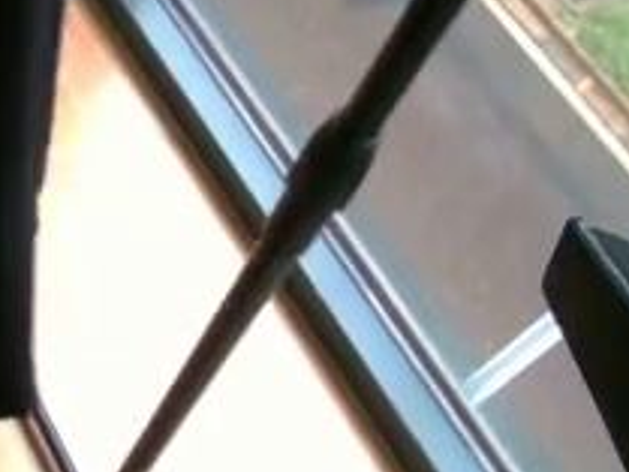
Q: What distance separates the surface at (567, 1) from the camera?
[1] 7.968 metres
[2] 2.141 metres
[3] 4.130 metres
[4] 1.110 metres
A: [4] 1.110 metres
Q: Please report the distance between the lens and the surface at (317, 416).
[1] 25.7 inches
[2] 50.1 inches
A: [2] 50.1 inches
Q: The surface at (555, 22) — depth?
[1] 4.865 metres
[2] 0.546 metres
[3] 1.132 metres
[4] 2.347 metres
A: [3] 1.132 metres
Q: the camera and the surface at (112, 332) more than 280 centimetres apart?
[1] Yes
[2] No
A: [2] No
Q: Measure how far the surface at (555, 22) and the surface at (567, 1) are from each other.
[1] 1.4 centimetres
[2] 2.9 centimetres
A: [2] 2.9 centimetres
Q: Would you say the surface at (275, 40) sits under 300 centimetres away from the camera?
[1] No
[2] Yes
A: [2] Yes
